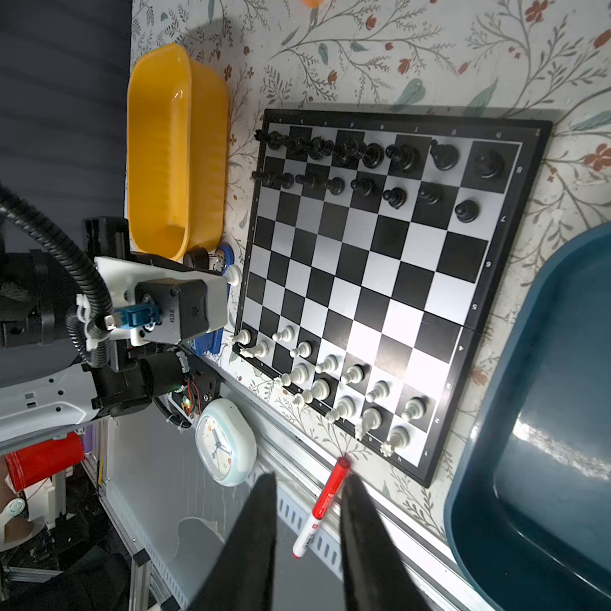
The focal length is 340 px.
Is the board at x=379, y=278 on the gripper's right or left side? Pretty sure it's right.
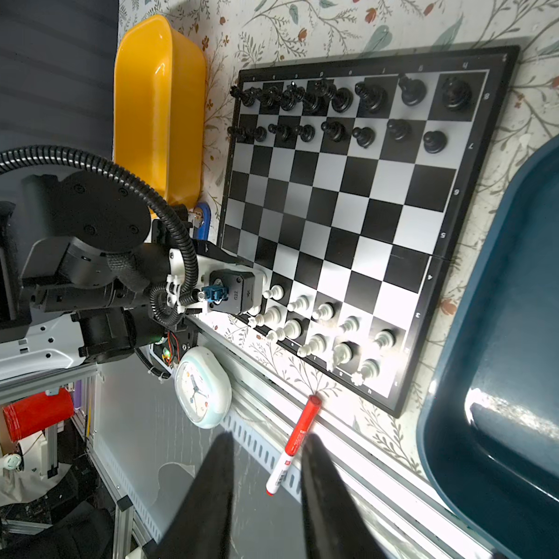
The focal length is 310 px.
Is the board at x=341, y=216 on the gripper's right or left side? Pretty sure it's right.
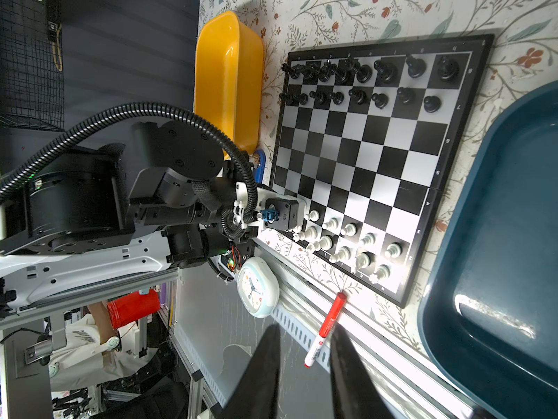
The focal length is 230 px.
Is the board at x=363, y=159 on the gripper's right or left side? Pretty sure it's right.
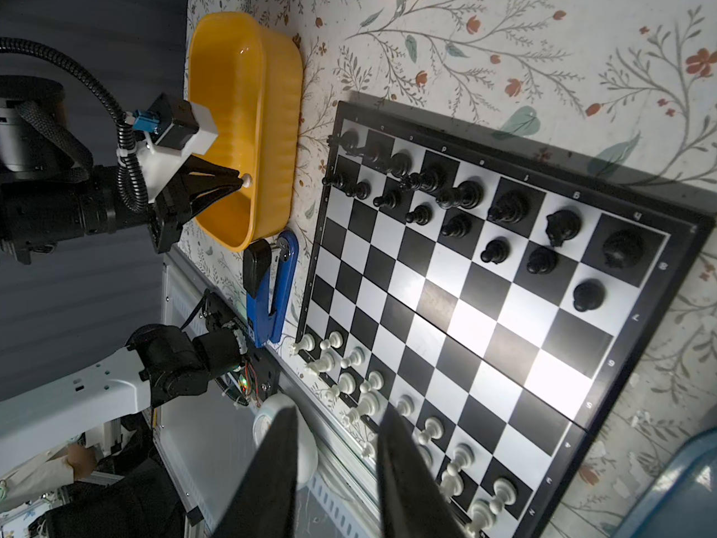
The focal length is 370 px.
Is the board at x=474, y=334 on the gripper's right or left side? Pretty sure it's right.
